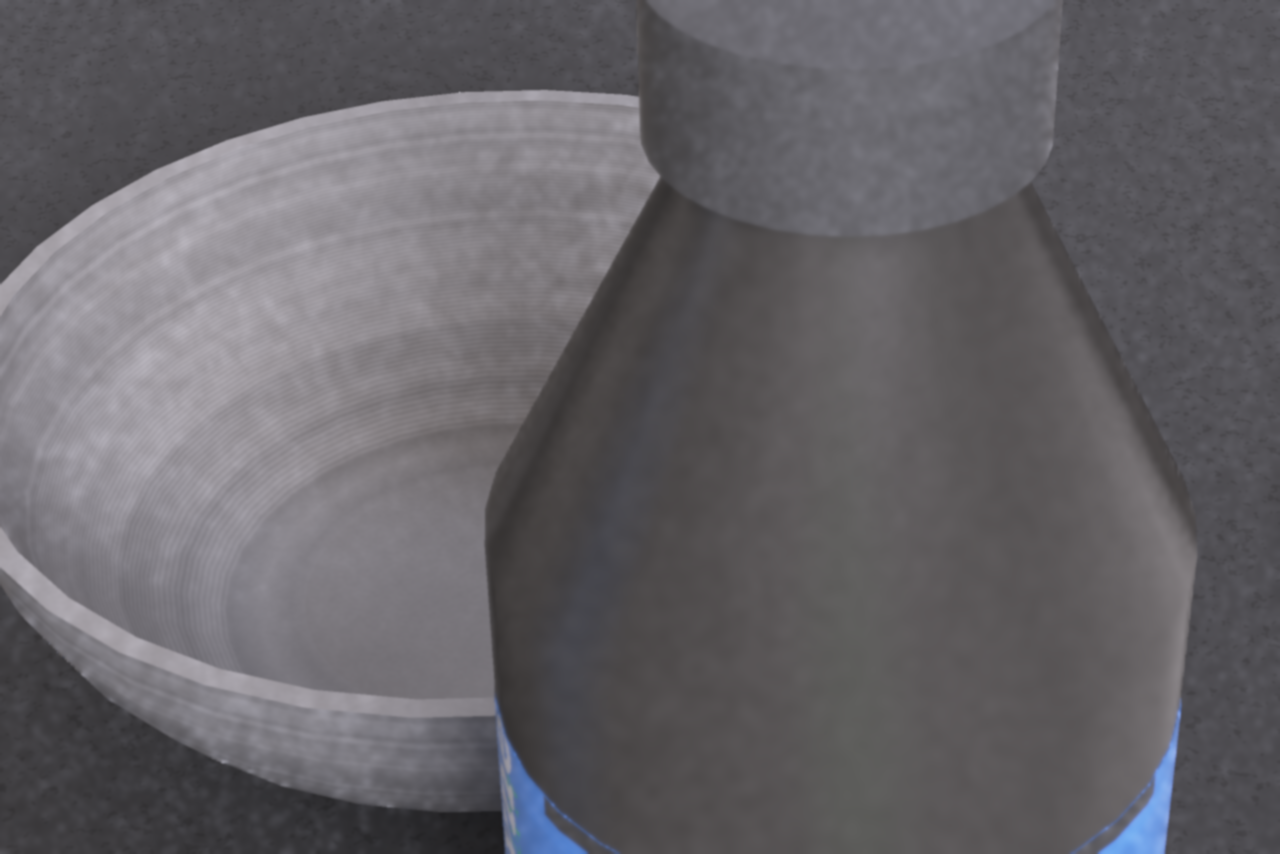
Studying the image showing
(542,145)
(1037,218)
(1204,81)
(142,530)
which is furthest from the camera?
(1204,81)

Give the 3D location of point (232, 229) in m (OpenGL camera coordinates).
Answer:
(-0.059, 0.029, -0.415)

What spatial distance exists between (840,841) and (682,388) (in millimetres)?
36

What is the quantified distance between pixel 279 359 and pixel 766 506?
8.76 inches

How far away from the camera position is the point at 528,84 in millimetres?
513

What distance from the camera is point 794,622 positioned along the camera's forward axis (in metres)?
0.205

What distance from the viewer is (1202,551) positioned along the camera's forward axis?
1.314ft

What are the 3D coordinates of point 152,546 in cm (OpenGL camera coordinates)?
(-6.6, -1.6, -38.9)

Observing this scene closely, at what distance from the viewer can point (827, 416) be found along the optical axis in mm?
202

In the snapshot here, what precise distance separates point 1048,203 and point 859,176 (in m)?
0.288

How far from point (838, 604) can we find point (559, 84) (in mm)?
319

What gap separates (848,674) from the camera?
0.205 metres

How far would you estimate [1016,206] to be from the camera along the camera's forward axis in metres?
0.206

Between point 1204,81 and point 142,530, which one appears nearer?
point 142,530

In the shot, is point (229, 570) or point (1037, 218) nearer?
point (1037, 218)

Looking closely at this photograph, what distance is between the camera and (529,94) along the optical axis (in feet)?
1.389

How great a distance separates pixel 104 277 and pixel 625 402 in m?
0.205

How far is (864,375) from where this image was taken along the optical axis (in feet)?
0.661

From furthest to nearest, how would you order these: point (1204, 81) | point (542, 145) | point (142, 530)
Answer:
point (1204, 81), point (542, 145), point (142, 530)

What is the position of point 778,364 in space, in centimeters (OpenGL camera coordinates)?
(1.0, 0.4, -20.2)

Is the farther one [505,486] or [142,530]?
[142,530]

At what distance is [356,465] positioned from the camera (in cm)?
41.4
